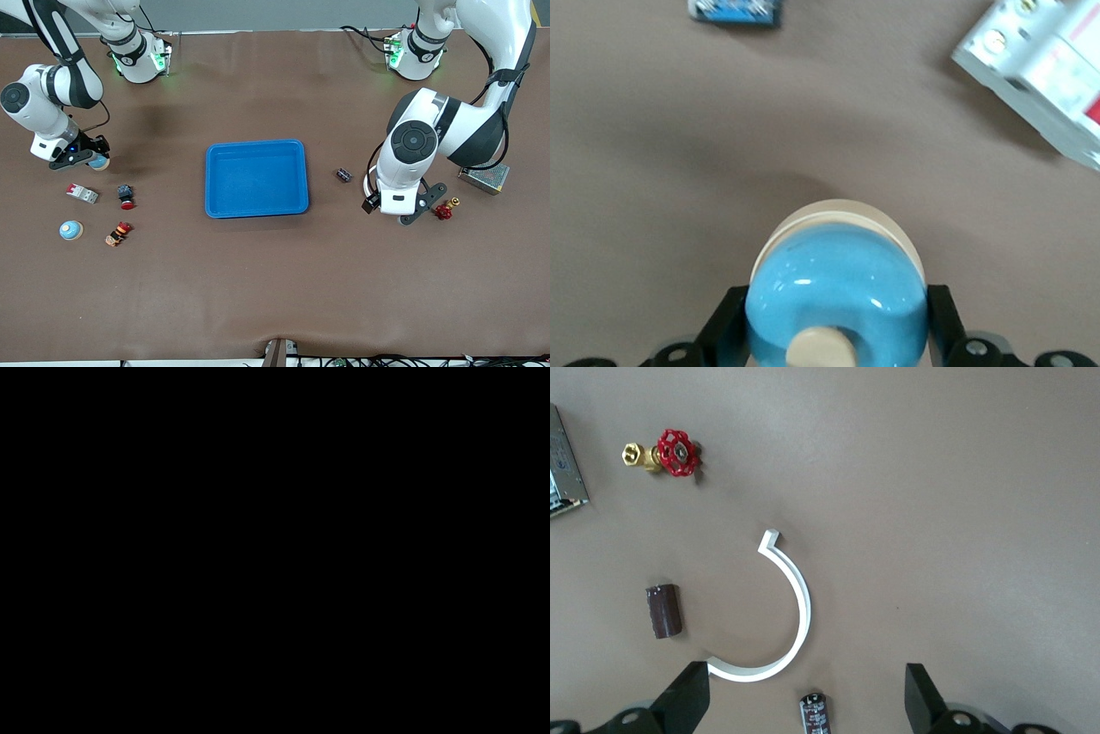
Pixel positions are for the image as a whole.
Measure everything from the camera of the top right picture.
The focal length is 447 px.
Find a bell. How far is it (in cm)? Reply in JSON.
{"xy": [841, 280], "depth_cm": 12.4}
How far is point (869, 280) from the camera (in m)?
0.125
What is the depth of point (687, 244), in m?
0.221
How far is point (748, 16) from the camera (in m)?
0.179
